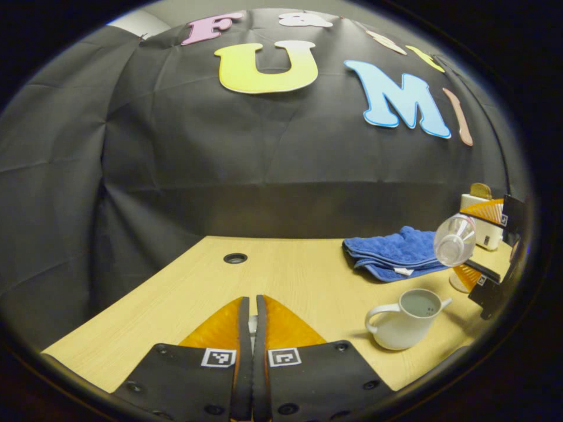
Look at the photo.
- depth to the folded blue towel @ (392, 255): 0.369 m
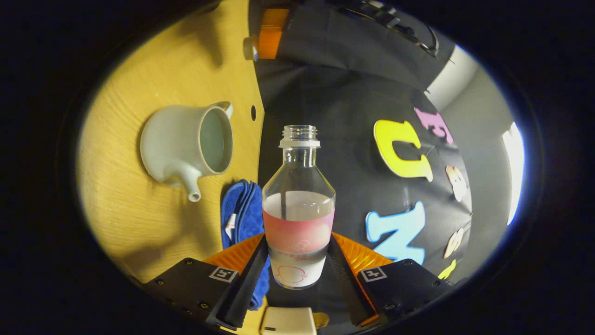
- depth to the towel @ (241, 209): 0.231 m
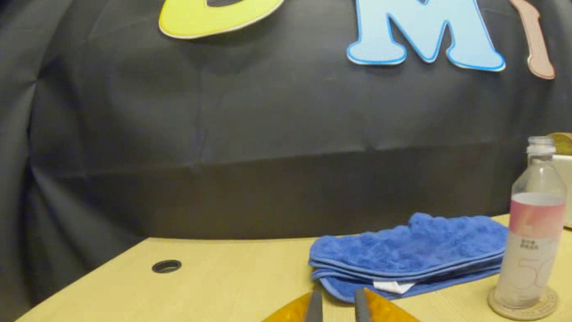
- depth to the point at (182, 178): 0.533 m
